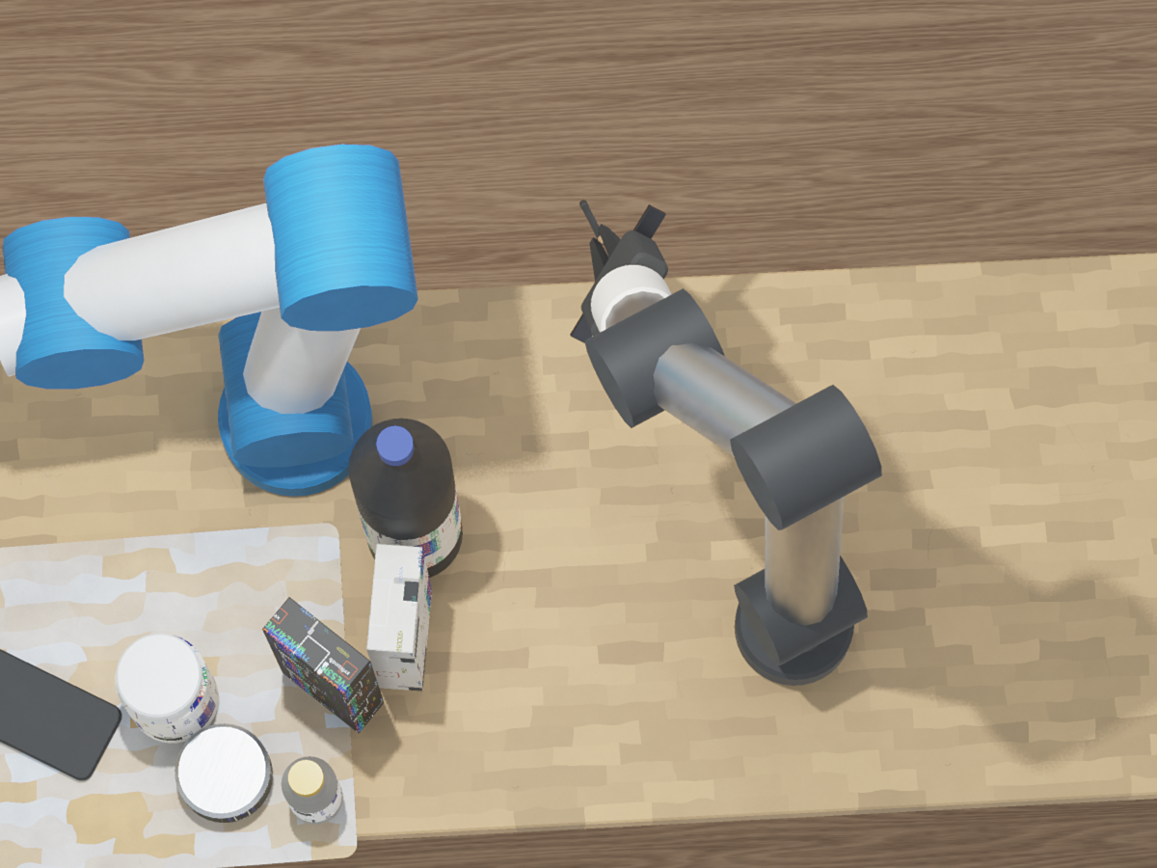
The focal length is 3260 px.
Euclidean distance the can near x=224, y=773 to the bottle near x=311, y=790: 0.1 meters
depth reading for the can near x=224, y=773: 2.9 meters
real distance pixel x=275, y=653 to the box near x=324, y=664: 0.1 meters
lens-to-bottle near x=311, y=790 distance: 2.8 meters
